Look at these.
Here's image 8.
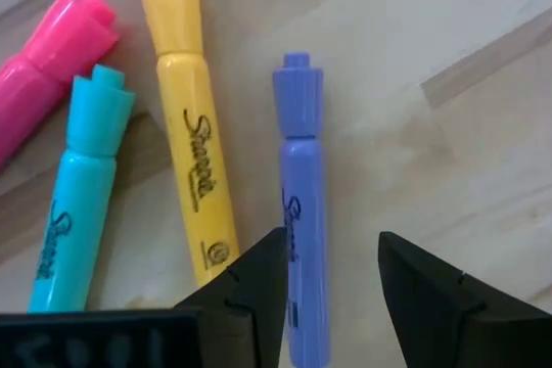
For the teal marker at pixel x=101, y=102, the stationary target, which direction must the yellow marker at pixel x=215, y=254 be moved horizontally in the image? left
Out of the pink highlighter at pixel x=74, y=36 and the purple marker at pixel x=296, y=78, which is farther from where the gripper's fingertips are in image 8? pink highlighter
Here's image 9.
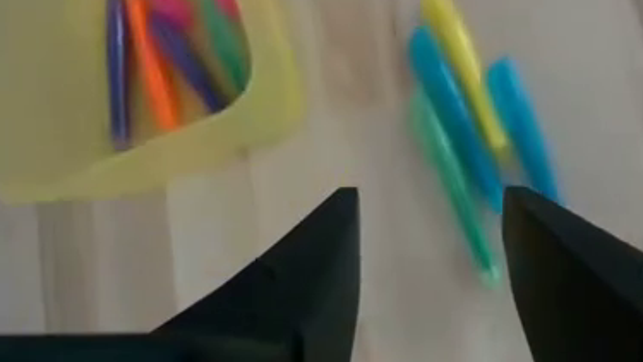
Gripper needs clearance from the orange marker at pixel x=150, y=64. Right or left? right
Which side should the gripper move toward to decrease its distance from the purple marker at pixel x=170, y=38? left
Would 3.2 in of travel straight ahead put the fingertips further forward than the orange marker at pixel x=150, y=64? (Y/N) N
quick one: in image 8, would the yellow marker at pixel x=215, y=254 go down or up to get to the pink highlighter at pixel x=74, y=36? up
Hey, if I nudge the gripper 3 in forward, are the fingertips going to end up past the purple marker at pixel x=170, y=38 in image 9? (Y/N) N
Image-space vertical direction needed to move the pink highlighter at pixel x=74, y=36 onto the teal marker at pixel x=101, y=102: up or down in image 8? down
